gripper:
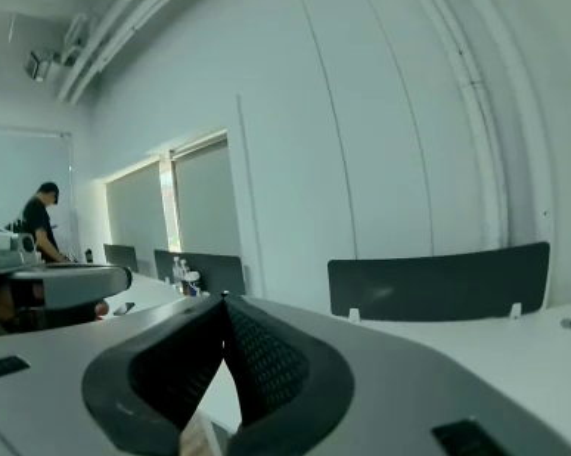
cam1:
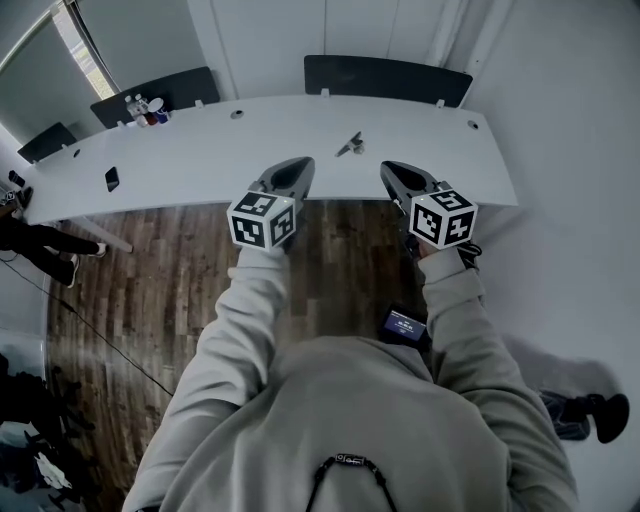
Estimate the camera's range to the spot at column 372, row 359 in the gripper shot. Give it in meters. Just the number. 0.07
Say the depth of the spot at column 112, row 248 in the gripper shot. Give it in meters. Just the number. 1.83
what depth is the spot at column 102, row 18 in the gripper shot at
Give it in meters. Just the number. 0.86
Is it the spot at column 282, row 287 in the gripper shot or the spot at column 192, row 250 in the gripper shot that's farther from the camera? spot at column 192, row 250 in the gripper shot
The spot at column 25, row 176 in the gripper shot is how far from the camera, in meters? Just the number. 1.35
